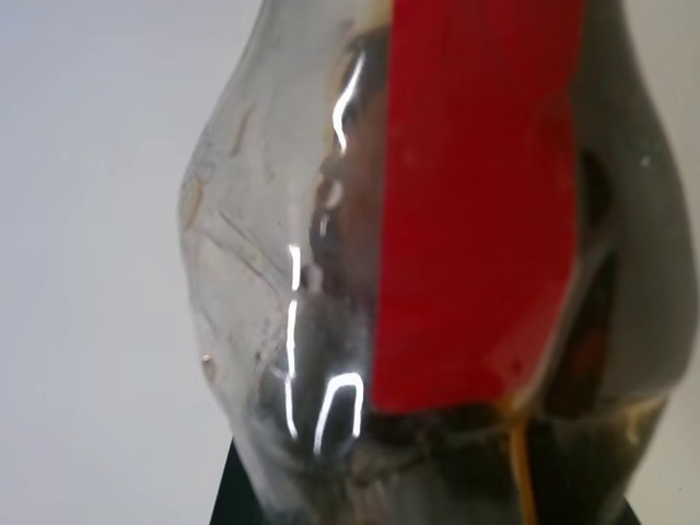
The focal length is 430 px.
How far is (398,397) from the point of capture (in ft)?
0.38

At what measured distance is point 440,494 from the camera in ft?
0.24

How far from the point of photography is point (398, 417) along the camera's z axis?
0.08m

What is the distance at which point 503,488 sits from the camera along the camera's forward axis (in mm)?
62

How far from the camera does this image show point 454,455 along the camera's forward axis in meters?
0.07

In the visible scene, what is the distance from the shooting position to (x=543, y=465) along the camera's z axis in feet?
0.20

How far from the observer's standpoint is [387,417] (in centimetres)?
8.0

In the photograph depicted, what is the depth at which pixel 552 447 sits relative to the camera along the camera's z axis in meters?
0.06
